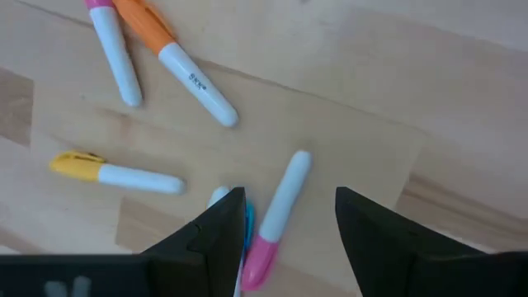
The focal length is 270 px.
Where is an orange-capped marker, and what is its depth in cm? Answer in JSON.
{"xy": [176, 60], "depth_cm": 13.4}
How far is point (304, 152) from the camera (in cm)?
13.6
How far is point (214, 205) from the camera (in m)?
0.087
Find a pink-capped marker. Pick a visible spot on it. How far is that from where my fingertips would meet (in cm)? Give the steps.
Where the fingertips would meet: pixel (290, 195), depth ≈ 10.9 cm
Pink-capped marker: pixel (276, 216), depth ≈ 14.1 cm
Ahead = object depth − fingertip depth = 14.1 − 10.9 = 3.2 cm
Right of the fingertips ≈ -0.4 cm
Down from the fingertips ≈ 1.6 cm
Straight-line distance = √(ahead² + right² + down²) = √(3.2² + (-0.4)² + 1.6²) = 3.6 cm
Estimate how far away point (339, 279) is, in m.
0.151
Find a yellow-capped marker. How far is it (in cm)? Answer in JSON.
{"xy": [115, 172], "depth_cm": 15.8}
